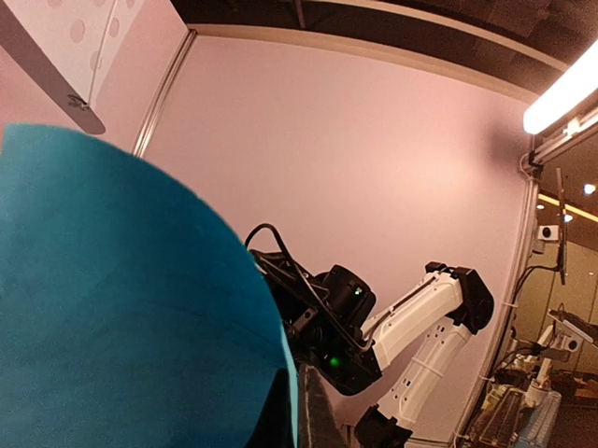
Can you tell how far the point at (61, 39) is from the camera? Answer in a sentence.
The point at (61, 39) sits 16.7 cm from the camera.
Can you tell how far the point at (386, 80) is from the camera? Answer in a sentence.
The point at (386, 80) sits 75.8 cm from the camera.
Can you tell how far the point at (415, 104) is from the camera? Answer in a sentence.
The point at (415, 104) sits 73.7 cm from the camera.
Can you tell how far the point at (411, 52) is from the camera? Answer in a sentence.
The point at (411, 52) sits 214.5 cm from the camera.
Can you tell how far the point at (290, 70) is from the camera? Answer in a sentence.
The point at (290, 70) sits 80.1 cm from the camera.
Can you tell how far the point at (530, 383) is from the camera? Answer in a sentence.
The point at (530, 383) sits 54.9 cm from the camera.
